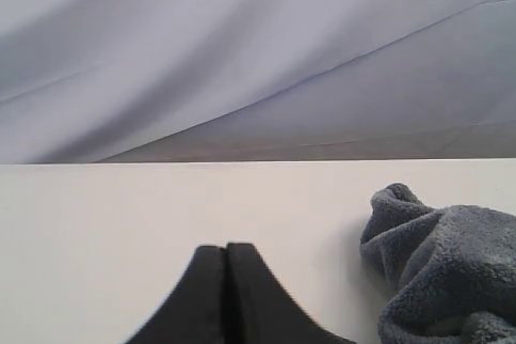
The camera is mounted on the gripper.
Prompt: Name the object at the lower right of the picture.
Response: It is a dark grey cloth that looks like a towel.

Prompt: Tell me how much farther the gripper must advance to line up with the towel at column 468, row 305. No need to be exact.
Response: 162 mm

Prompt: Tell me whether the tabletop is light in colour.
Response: Yes, the tabletop is light in colour.

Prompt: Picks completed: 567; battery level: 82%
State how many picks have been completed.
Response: 567 picks have been completed.

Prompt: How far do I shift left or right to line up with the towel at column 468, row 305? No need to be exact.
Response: right: 144 mm

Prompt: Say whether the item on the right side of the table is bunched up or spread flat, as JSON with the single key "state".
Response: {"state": "bunched up"}

